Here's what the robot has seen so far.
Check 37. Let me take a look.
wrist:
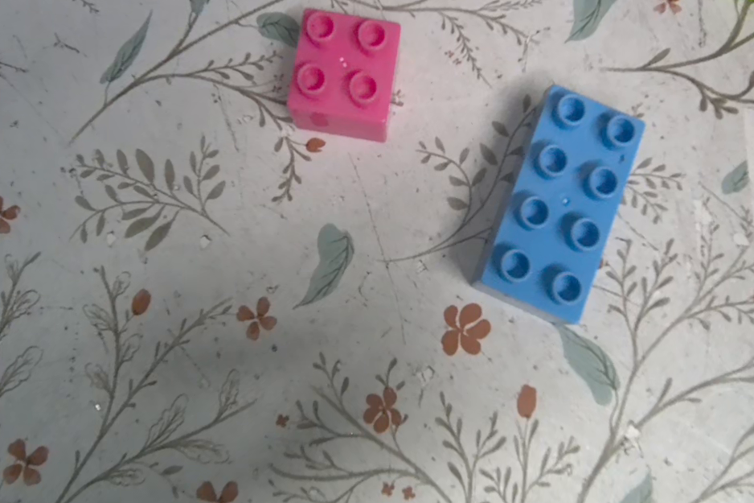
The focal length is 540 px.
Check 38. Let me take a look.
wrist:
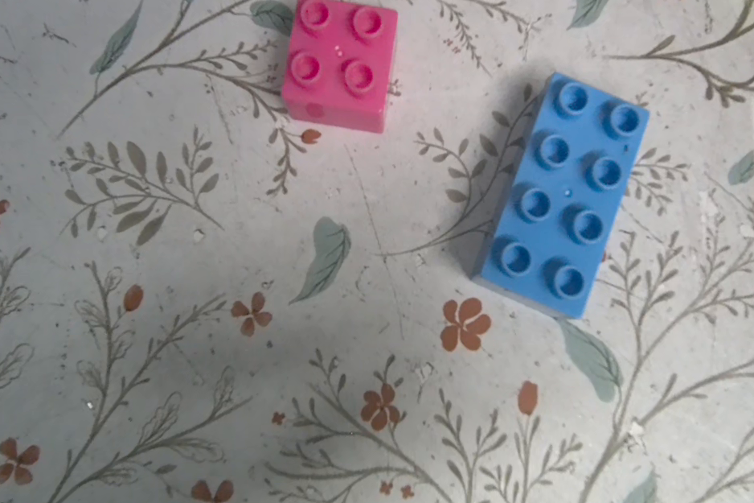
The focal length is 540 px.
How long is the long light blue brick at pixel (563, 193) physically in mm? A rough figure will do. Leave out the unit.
64
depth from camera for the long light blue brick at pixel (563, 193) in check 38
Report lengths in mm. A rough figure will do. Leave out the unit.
160
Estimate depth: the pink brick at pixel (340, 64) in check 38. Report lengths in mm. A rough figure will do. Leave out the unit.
164
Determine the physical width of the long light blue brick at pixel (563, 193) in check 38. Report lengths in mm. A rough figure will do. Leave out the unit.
32
